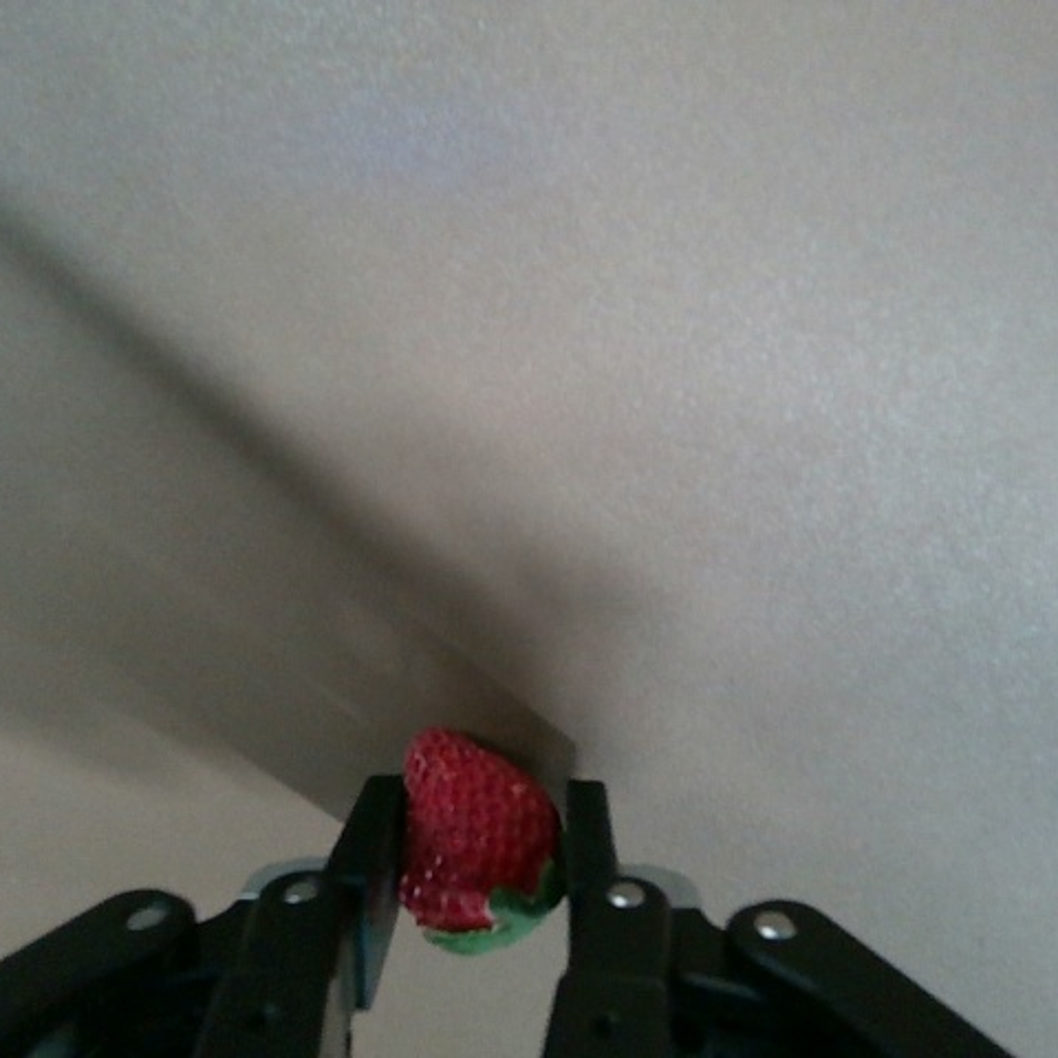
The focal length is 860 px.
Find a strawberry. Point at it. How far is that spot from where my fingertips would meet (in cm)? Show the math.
Where the fingertips would meet: pixel (484, 861), depth ≈ 16.4 cm
Strawberry: pixel (479, 880), depth ≈ 13.7 cm
Forward = object depth - fingertip depth = 13.7 - 16.4 = -2.7 cm
Right of the fingertips ≈ 0.1 cm
Down from the fingertips ≈ -0.7 cm
Distance = √(forward² + right² + down²) = √((-2.7)² + 0.1² + (-0.7)²) = 2.8 cm
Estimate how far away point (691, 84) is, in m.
0.12
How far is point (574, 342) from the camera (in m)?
0.13
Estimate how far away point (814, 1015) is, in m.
0.10
